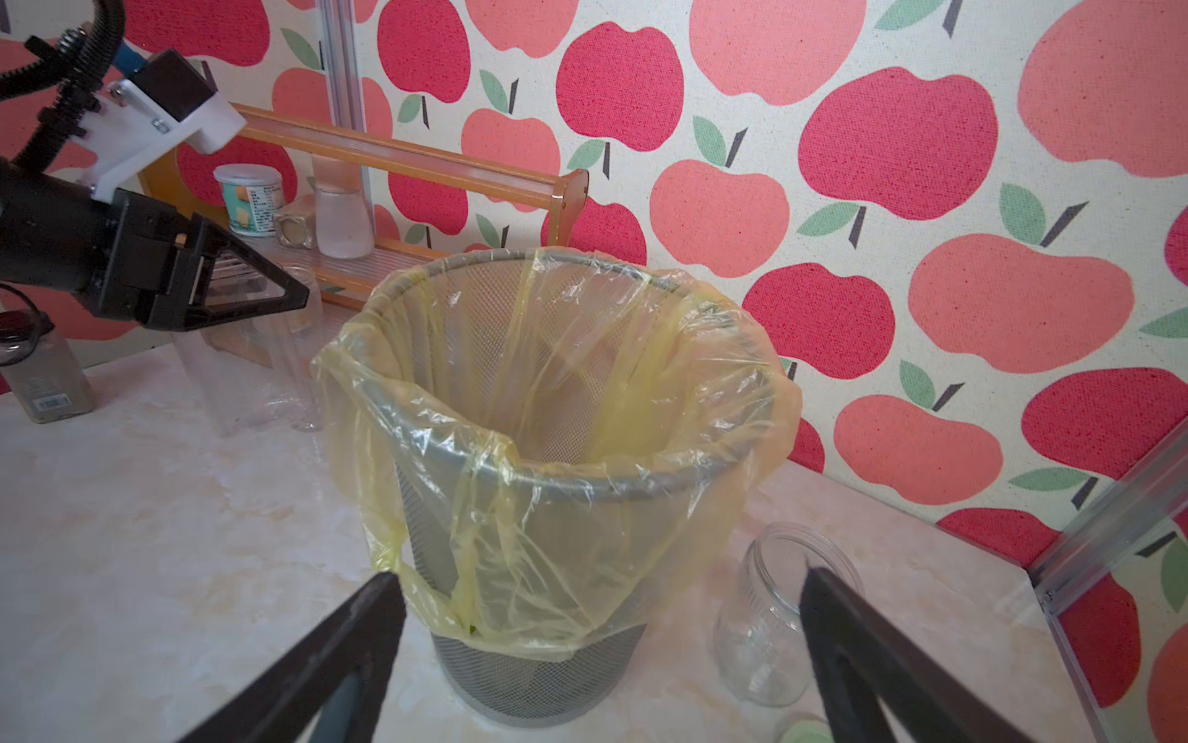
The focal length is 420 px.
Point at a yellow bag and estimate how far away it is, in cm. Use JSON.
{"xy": [563, 404], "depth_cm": 37.6}
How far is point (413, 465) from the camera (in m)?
0.161
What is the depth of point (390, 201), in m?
0.753
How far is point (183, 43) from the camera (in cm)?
54.4
